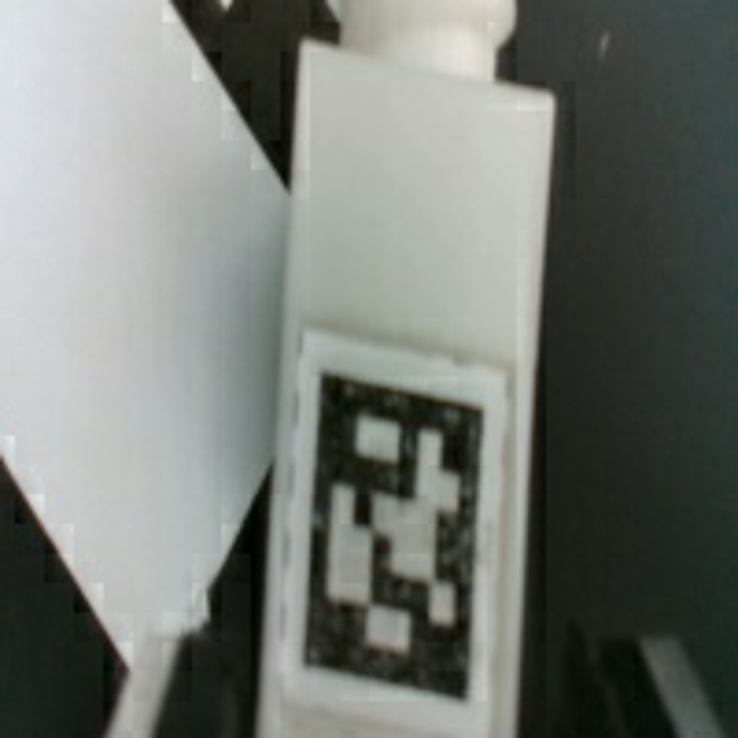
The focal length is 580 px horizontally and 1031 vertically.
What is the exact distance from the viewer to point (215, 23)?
9.9cm

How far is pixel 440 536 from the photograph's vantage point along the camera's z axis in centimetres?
6.9

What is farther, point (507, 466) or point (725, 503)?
point (725, 503)

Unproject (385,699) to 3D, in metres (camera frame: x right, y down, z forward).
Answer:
(0.002, 0.022, 0.070)

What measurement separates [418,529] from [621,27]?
62 millimetres

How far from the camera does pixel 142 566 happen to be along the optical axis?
9.9 centimetres

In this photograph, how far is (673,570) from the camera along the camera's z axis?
9.7 centimetres

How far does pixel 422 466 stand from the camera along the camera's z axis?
0.069m

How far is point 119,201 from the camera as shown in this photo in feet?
0.327

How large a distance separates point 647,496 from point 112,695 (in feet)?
0.301

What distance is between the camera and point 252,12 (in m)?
0.099

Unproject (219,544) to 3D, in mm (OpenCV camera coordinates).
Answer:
(-25, 17, 99)

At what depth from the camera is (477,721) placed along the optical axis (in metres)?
0.070

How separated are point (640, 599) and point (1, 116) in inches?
4.61

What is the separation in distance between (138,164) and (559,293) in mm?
72

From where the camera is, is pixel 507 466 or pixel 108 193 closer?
pixel 507 466

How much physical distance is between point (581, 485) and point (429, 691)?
0.133ft

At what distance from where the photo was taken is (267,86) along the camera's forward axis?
9.9cm

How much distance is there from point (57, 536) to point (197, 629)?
0.084 ft

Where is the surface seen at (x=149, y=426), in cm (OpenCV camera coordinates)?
(-3.7, 0.5, 9.9)

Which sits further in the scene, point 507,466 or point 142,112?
point 142,112
